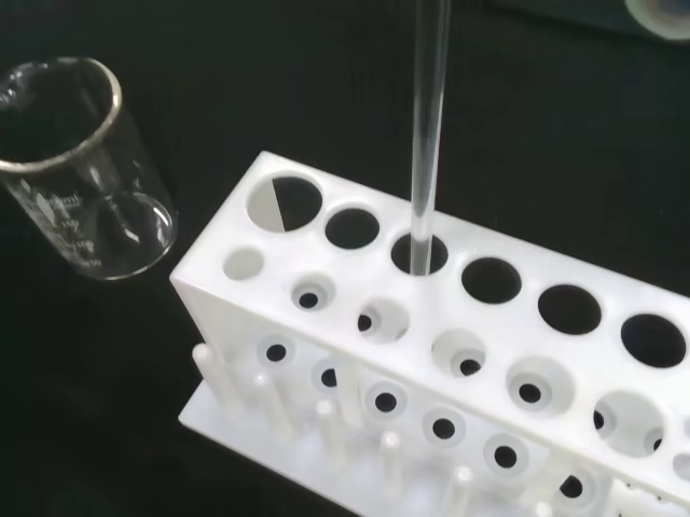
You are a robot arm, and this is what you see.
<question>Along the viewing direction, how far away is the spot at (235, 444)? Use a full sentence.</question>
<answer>The spot at (235, 444) has a depth from the camera of 30.4 cm.</answer>
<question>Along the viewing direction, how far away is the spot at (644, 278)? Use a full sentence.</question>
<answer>The spot at (644, 278) has a depth from the camera of 34.5 cm.</answer>
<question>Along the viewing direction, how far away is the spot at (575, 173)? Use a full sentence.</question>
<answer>The spot at (575, 173) has a depth from the camera of 38.4 cm.</answer>
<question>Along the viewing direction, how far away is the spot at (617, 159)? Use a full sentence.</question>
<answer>The spot at (617, 159) has a depth from the camera of 38.8 cm.</answer>
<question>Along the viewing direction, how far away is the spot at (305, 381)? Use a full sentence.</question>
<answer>The spot at (305, 381) has a depth from the camera of 31.8 cm.</answer>
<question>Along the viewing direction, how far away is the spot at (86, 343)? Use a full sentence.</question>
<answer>The spot at (86, 343) has a depth from the camera of 34.0 cm.</answer>
